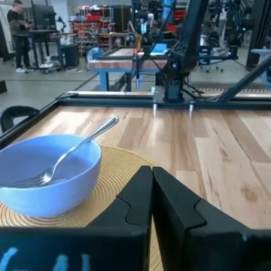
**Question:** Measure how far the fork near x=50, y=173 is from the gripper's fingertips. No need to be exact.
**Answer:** 0.31 m

